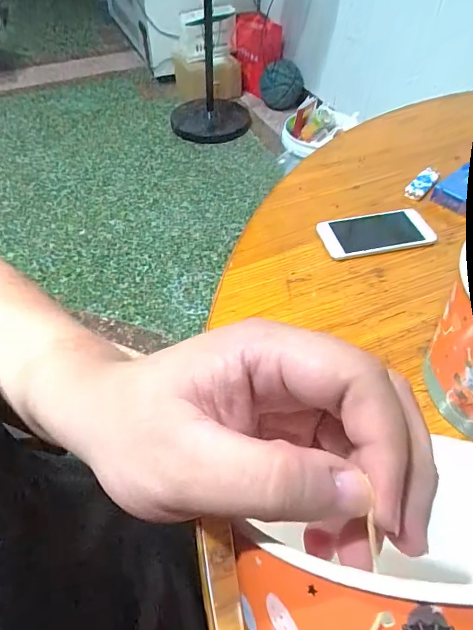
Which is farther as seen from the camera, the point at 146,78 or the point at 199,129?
the point at 146,78

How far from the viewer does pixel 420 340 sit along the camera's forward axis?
0.418m

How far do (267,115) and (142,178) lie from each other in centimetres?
82.2

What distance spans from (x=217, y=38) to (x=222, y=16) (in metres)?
0.104

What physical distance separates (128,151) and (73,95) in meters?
0.707

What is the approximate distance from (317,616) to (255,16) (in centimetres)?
245.8

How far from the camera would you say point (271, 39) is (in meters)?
2.152

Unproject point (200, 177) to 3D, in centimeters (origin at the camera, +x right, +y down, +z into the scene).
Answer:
(-16.2, -62.3, 190.0)

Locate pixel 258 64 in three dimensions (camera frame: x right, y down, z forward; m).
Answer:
(0.110, -1.224, 2.055)

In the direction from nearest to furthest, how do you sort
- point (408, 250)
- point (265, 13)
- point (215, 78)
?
point (408, 250), point (265, 13), point (215, 78)

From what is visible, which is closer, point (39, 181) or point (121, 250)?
point (121, 250)

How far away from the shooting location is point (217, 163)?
1966 mm

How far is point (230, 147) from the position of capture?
79.56 inches

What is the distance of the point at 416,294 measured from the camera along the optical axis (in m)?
0.455

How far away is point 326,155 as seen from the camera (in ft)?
2.046

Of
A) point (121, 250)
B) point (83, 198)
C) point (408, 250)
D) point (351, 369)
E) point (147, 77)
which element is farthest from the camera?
point (147, 77)

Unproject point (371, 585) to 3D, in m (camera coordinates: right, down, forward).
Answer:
(0.041, 0.083, 0.130)

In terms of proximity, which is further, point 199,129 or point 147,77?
point 147,77

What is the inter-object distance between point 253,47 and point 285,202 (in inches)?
80.89

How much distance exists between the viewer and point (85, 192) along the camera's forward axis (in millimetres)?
1836

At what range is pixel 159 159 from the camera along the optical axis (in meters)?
2.000

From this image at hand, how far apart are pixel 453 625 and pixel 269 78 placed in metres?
2.313

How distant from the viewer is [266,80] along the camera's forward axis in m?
2.088
